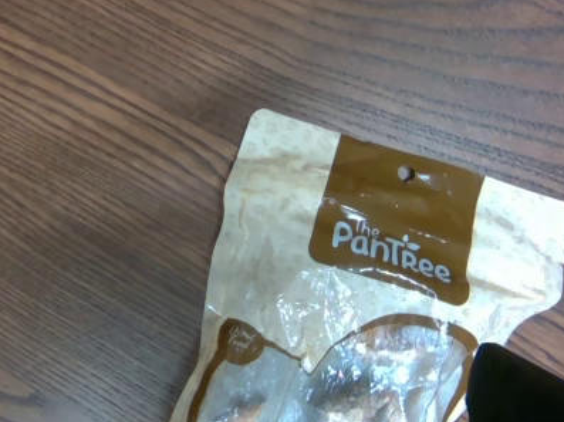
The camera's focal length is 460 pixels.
Do we move right or left to line up with the tan snack bag at column 385, row 321?
=> From what I can see, right.
How far must the jaws travel forward to reach the level of the tan snack bag at column 385, row 321 in millimetres?
=> 85 mm forward.
